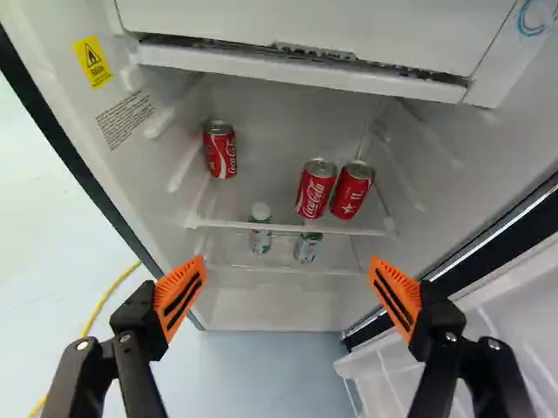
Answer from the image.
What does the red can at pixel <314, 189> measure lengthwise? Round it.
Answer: 4 inches.
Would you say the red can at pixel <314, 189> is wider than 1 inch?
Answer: Yes.
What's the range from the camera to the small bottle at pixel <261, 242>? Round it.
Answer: 20 inches.
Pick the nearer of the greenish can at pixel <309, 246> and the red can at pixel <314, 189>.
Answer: The red can.
